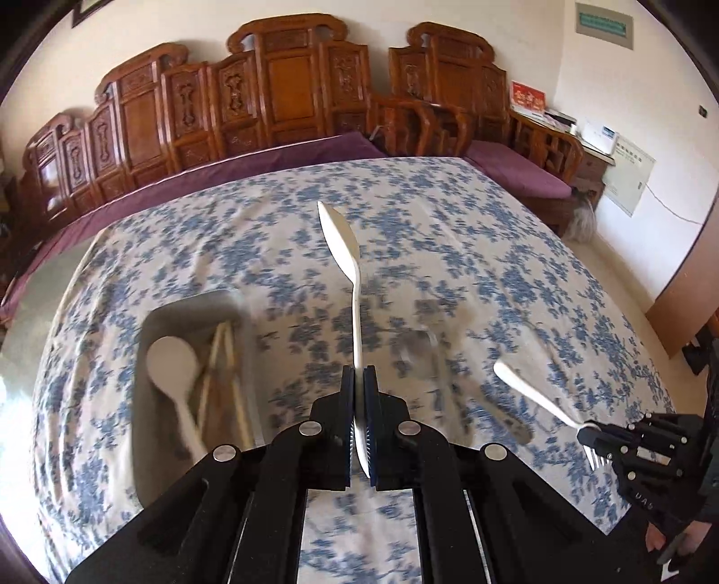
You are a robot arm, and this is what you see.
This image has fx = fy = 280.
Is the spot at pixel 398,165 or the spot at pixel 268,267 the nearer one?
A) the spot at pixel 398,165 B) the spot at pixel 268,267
B
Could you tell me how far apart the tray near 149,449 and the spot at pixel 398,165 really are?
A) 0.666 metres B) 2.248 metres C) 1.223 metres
A
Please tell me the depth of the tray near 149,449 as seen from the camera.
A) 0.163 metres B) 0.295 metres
A
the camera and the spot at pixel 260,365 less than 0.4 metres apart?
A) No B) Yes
B
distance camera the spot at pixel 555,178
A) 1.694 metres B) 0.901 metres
B
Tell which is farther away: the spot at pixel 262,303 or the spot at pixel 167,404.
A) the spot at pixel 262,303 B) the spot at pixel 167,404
A
